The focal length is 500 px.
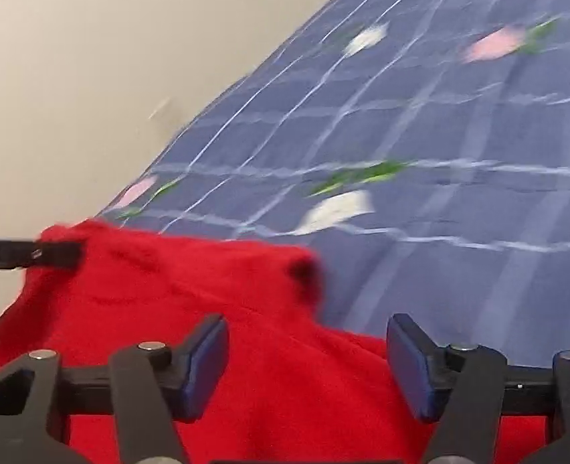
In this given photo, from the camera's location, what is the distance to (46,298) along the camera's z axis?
1.109 ft

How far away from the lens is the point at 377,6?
563mm

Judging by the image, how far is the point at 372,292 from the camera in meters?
0.246

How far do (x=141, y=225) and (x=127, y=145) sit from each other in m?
0.890

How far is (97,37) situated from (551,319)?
1215 millimetres

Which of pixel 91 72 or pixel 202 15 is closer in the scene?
pixel 91 72

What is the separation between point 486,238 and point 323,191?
0.410ft

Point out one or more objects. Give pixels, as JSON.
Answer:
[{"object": "red garment", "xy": [234, 320]}]

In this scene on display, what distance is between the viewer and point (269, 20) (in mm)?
1493

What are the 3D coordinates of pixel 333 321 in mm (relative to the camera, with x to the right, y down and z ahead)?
(24, 44, 244)

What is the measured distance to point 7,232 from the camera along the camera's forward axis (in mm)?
1035

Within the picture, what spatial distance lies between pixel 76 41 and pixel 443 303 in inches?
45.30

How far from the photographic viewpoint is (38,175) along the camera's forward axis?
1.073 meters

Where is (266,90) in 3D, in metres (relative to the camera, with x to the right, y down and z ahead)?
(-0.020, -0.146, 0.504)

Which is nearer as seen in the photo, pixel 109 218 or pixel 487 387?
pixel 487 387

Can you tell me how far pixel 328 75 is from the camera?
0.471m

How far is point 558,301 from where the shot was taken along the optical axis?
0.189 meters

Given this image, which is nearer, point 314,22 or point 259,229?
point 259,229
